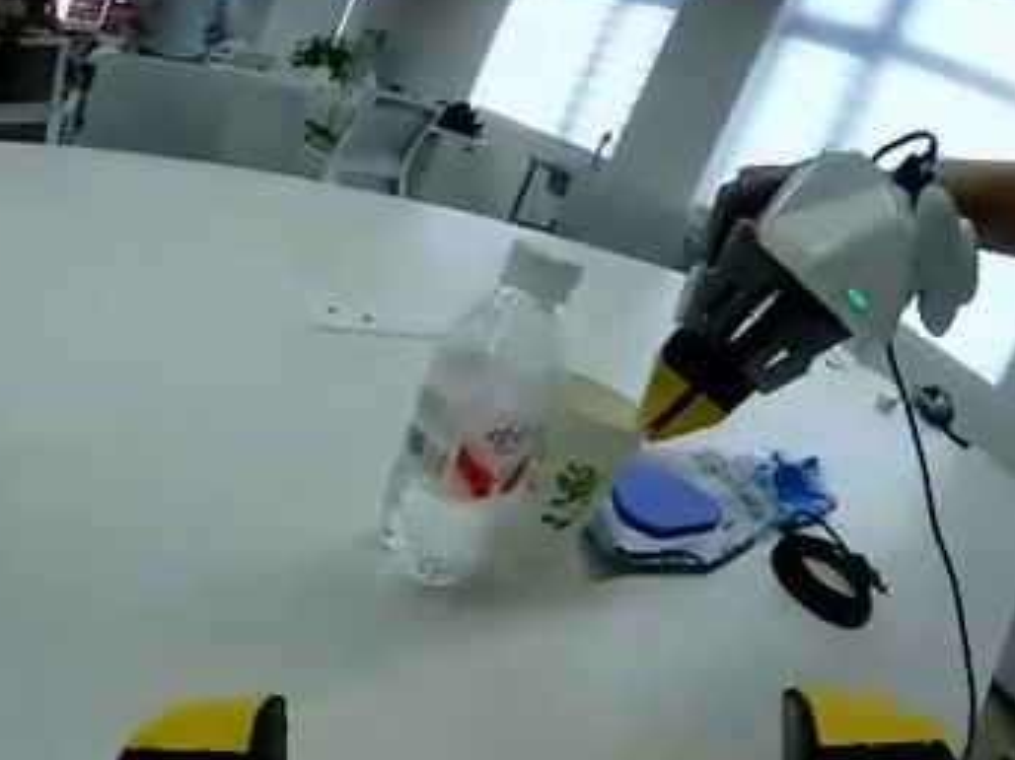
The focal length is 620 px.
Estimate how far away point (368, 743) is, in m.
0.219
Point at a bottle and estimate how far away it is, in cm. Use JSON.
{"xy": [495, 371], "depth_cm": 26.1}
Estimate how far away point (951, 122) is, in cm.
198.8
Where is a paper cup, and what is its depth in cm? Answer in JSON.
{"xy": [593, 433], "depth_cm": 31.6}
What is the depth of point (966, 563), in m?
0.671
